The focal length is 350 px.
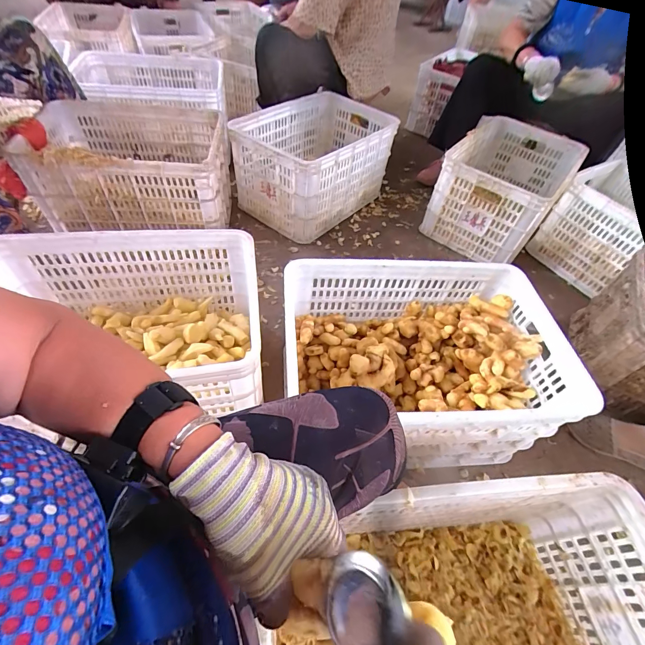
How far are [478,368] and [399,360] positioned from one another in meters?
0.17

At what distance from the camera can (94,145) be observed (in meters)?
1.09

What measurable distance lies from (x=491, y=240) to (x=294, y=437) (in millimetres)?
1065

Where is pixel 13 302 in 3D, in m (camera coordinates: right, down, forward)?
(-0.217, -0.014, 0.242)

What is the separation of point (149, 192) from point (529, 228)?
3.634 feet

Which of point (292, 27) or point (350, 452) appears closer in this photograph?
point (350, 452)

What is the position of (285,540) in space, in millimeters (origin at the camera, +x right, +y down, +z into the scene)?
(-24, 143, 227)

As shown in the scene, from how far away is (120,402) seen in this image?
0.810ft

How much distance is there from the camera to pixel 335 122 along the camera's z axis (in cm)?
137.3

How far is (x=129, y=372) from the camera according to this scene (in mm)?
260

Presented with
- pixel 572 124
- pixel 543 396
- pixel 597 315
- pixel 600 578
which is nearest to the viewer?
pixel 600 578

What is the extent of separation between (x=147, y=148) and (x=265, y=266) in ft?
1.79

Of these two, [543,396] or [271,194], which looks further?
[271,194]

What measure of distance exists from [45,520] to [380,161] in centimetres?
136.7

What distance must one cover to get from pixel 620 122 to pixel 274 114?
1177 millimetres

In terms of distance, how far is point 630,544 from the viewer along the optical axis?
47.9 centimetres

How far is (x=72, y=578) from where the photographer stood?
147mm

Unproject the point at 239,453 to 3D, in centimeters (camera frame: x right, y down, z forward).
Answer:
(-6.0, 9.4, 24.9)

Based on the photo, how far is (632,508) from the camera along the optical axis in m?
0.48

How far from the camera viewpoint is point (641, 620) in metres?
0.46

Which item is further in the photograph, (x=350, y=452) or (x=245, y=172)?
(x=245, y=172)

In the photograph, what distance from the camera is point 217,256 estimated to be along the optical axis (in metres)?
0.78

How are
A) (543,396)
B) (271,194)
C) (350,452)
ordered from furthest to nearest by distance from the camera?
(271,194) → (543,396) → (350,452)
